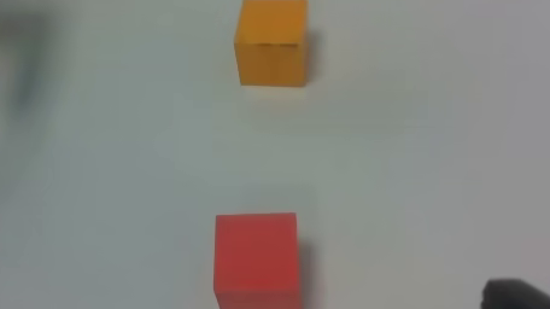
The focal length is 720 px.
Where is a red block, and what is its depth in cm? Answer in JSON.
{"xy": [258, 266], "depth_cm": 34.9}
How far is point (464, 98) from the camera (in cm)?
43.2
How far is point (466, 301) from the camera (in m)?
0.36
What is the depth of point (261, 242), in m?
0.36
